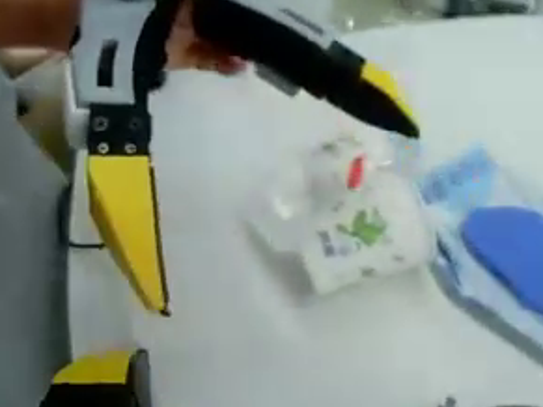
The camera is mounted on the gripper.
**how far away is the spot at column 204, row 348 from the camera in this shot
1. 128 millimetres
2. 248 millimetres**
2

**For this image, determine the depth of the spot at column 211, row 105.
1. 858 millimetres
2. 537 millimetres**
2

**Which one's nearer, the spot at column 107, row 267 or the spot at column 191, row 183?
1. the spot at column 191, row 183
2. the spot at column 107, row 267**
2

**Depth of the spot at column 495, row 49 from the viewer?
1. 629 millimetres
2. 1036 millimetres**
1

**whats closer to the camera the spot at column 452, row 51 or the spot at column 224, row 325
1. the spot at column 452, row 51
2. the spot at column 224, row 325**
2

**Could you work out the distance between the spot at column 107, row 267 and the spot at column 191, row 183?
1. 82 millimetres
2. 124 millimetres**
2

